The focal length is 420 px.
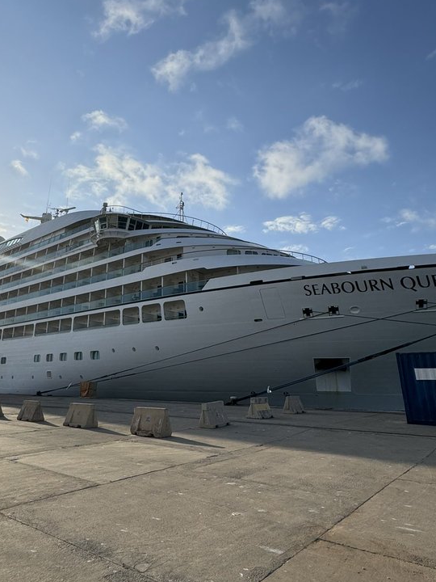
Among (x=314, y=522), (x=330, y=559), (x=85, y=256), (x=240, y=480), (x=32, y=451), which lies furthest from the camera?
(x=85, y=256)

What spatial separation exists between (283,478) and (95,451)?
364 cm

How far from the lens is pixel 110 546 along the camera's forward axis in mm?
3549

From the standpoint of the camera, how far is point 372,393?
1699 centimetres

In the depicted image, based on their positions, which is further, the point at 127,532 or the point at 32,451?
the point at 32,451

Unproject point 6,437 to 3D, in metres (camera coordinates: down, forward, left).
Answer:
(3.35, 9.19, 4.89)

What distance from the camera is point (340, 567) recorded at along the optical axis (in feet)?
11.2

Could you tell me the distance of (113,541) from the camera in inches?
144

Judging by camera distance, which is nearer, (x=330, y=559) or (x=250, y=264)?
(x=330, y=559)

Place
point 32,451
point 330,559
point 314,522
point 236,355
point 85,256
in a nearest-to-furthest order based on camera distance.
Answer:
point 330,559 → point 314,522 → point 32,451 → point 236,355 → point 85,256

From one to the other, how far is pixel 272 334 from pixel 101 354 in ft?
33.3

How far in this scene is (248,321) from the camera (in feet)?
58.1

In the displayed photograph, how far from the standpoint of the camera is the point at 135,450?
8.05 m

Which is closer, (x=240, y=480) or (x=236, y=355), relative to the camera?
(x=240, y=480)

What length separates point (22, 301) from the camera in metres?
30.0

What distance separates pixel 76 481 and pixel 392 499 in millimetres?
3899

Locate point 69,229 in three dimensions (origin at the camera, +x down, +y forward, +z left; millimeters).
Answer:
(-4754, 30388, 11559)

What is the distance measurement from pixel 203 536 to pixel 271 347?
13825 mm

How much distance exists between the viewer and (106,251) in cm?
2650

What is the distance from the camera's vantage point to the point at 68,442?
8.76 meters

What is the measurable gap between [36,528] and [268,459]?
14.6 ft

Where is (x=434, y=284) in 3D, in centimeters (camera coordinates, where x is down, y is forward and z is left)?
(-30, 1536, -727)

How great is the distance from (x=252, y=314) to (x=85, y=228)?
1638 cm
